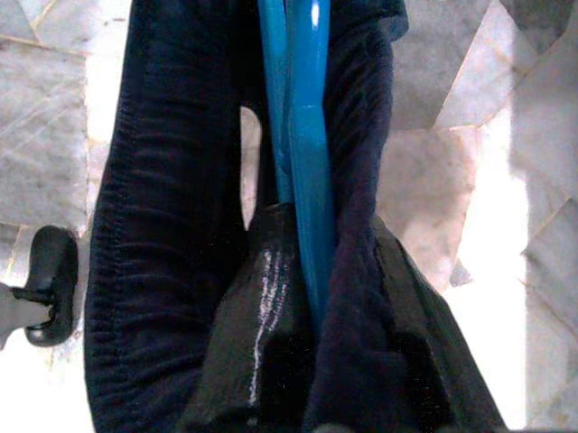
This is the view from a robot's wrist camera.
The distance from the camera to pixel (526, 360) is 0.754 m.
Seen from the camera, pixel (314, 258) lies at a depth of 0.068 m.
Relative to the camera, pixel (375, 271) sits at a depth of 0.066 m.
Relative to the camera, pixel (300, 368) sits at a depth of 0.061 m.
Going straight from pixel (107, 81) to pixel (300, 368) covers 0.726 m.
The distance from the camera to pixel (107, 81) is 0.653 m.
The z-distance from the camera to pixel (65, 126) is 0.637 m.
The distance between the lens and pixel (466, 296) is 0.738 m.
